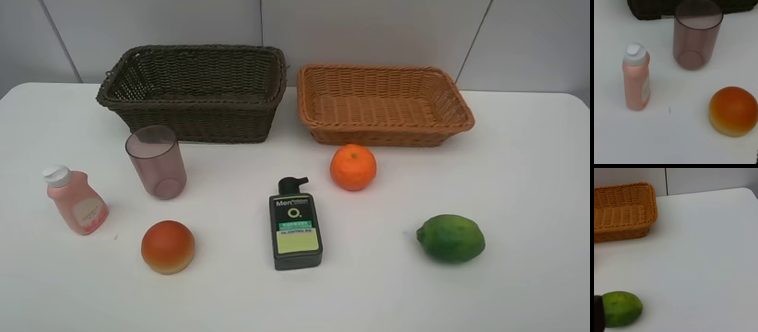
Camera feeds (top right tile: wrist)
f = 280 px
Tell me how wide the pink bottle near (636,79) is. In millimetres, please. ~34 mm.
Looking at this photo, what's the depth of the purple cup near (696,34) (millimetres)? ~387 mm.
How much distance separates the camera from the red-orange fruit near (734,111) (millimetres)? ~369 mm.
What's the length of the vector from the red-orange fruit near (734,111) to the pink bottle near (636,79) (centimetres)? ~13 cm.
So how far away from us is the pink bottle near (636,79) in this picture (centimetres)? ~35 cm.
